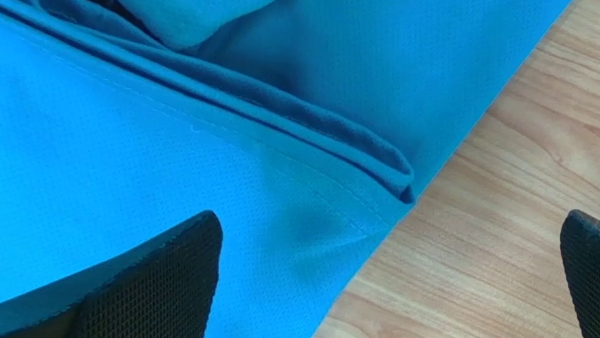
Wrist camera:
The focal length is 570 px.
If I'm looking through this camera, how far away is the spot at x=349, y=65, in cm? 18.1
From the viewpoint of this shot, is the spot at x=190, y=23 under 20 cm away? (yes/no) Yes.
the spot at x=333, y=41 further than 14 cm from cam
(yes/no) Yes.
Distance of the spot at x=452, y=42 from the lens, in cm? 17.6
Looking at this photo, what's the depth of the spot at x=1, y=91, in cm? 18.1
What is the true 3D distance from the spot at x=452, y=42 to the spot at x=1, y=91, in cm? 13.5
